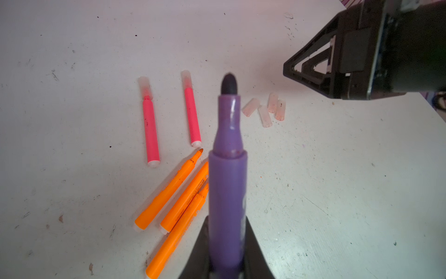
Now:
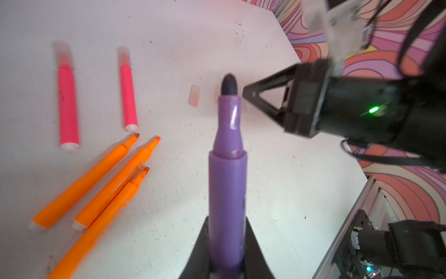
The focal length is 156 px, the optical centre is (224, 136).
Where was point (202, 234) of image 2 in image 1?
on the gripper
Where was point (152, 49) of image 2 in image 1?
[208, 67]
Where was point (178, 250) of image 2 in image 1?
hidden
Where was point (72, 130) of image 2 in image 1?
[154, 149]
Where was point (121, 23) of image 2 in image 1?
[182, 49]
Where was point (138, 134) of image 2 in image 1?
[202, 149]
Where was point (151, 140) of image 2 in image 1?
hidden
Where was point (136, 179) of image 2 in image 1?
[203, 191]
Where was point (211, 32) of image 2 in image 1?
[261, 35]
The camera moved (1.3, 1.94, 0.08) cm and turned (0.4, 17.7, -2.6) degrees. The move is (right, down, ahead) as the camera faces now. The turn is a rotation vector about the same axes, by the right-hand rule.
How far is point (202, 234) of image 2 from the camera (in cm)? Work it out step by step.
Match in image 1: it moves with the camera, so can't triangulate
Estimated depth: about 7.8 cm
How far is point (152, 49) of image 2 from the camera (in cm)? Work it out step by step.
Match in image 1: (208, 67)
Lens distortion: small, but non-square pixels can throw off triangulation
Estimated depth: about 28.6 cm
